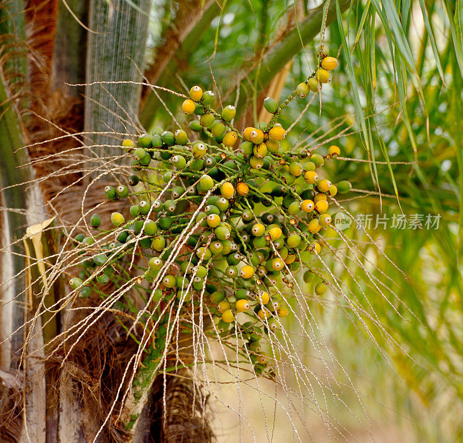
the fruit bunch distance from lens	81.8 cm
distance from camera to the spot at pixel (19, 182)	105.9 cm
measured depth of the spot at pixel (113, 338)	107.3 cm
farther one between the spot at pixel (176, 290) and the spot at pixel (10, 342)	the spot at pixel (10, 342)
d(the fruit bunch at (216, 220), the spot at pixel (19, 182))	42.0 cm
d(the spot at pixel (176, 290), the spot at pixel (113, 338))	26.6 cm
